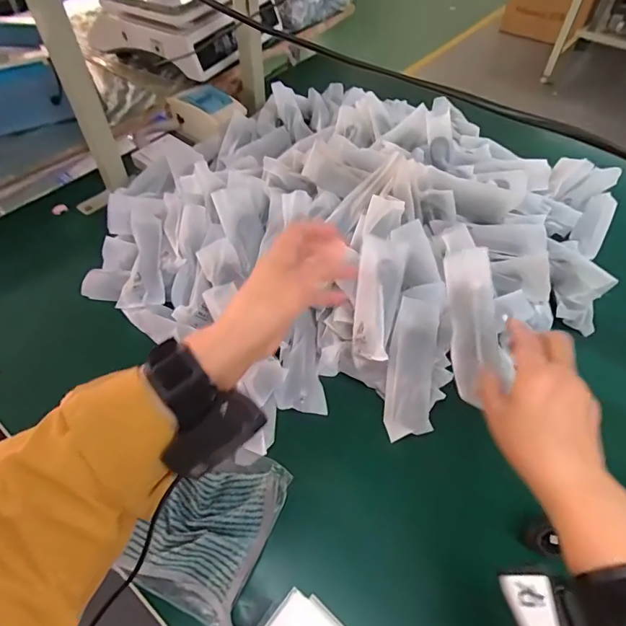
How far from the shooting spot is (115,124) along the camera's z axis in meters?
0.725

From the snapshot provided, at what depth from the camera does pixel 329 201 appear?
1.918 ft

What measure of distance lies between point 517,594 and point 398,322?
0.276 m

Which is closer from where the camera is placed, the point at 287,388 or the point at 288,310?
the point at 288,310

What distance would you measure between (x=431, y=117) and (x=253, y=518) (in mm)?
574

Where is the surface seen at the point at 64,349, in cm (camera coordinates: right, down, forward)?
(-53.6, 7.9, 94.4)

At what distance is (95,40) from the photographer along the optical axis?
81.3 centimetres

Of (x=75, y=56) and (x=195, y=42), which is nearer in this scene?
(x=75, y=56)

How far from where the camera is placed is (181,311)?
1.742 feet

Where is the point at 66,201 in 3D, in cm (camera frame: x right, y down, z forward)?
(-39.3, -17.8, 69.7)

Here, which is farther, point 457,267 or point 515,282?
point 515,282

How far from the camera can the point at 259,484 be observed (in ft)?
1.415

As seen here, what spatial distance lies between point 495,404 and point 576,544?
102 mm

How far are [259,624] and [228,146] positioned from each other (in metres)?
0.654

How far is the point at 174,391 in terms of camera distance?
295 millimetres

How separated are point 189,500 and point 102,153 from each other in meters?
0.530

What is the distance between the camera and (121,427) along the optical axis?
300 mm

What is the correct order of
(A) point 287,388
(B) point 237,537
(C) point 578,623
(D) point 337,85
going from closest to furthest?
(C) point 578,623, (B) point 237,537, (A) point 287,388, (D) point 337,85

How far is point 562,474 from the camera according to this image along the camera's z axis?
11.54 inches

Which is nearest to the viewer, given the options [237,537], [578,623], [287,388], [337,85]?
[578,623]

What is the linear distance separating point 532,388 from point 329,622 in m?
0.262

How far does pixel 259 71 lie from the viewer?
791 mm

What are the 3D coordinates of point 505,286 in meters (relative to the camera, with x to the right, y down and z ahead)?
(0.234, -0.032, 0.532)
